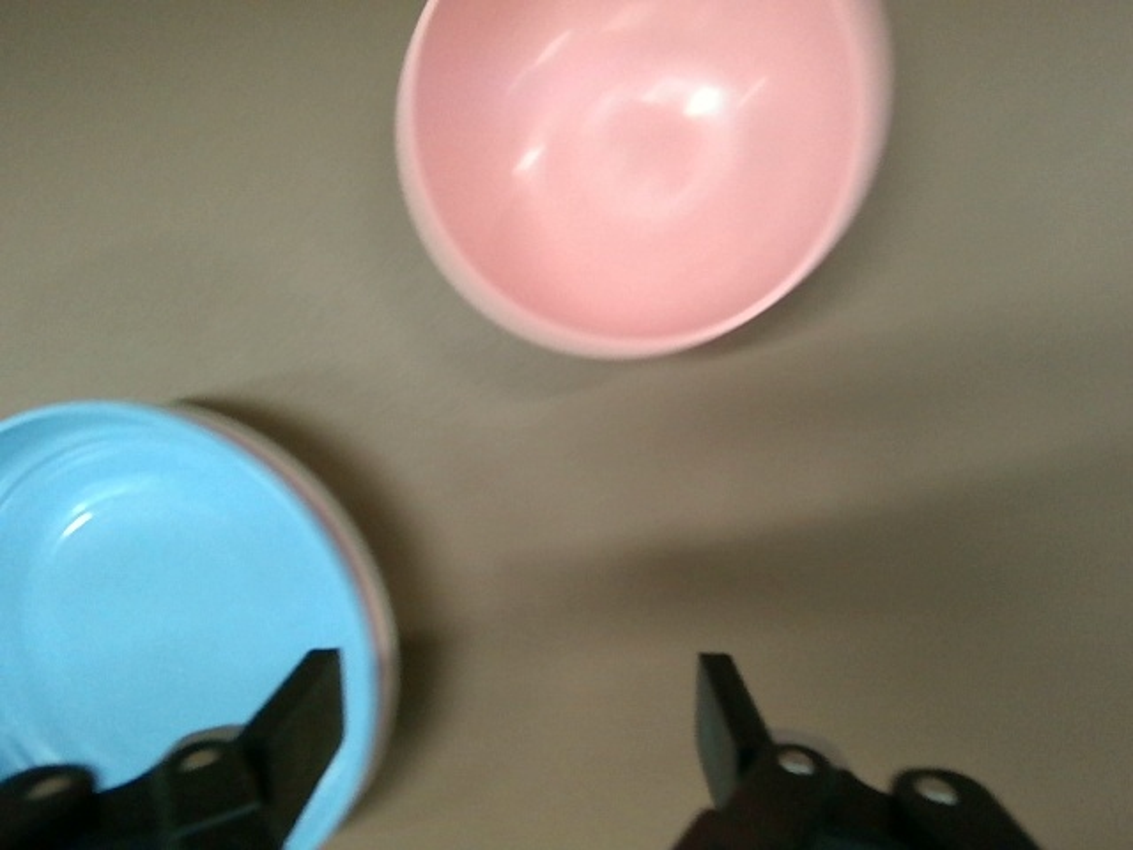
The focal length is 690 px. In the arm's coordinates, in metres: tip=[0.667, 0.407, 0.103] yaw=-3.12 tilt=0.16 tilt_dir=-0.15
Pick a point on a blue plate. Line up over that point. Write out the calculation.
Blue plate: at (174, 576)
Going straight down, the gripper lands at: (582, 558)
Gap right in the image ≈ -0.164 m
Gap up in the image ≈ -0.008 m
Image right, in the arm's axes = (cos(yaw), sin(yaw)) = (cos(-3.12), sin(-3.12)) = (-1.000, -0.022)
Image up, in the arm's axes = (-sin(yaw), cos(yaw)) = (0.022, -1.000)
Move = gap right × image right + gap up × image up = -0.164 × (-1.000, -0.022) + (-0.008) × (0.022, -1.000) = (0.164, 0.012) m
Target = tip + move = (0.667, 0.407) + (0.164, 0.012) = (0.831, 0.419) m
Length of the move = √(0.164² + 0.012²) = 0.164 m
Lined up to begin with (within 0.02 m)? 0.164 ≥ 0.02, so no
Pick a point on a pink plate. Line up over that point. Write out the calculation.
Pink plate: at (631, 169)
Going straight down, the gripper lands at: (582, 558)
Gap right in the image ≈ 0.021 m
Gap up in the image ≈ 0.143 m
Image right, in the arm's axes = (cos(yaw), sin(yaw)) = (cos(-3.12), sin(-3.12)) = (-1.000, -0.022)
Image up, in the arm's axes = (-sin(yaw), cos(yaw)) = (0.022, -1.000)
Move = gap right × image right + gap up × image up = 0.021 × (-1.000, -0.022) + 0.143 × (0.022, -1.000) = (-0.018, -0.143) m
Target = tip + move = (0.667, 0.407) + (-0.018, -0.143) = (0.649, 0.264) m
Length of the move = √((-0.018)² + (-0.143)²) = 0.144 m
Lined up to begin with (within 0.02 m)? 0.144 ≥ 0.02, so no
